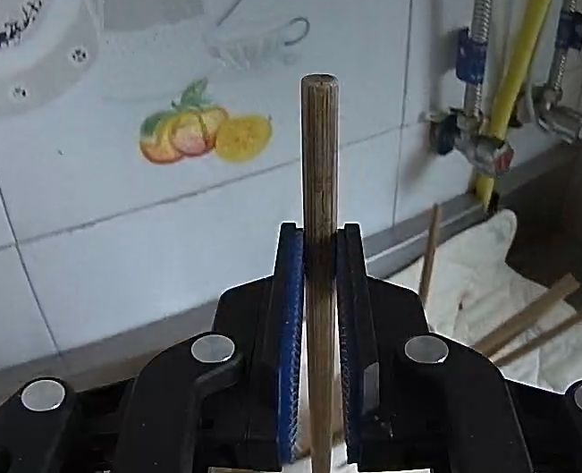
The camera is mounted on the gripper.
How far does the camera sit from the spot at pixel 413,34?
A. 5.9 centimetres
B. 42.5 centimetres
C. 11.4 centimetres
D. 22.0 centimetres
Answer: B
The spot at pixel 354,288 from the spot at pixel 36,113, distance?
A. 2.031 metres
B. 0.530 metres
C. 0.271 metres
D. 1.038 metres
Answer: C
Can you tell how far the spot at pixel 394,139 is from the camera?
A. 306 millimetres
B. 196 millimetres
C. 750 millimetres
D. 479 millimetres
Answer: D
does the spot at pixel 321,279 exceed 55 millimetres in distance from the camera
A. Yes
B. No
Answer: A
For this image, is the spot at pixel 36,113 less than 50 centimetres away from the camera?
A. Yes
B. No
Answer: A
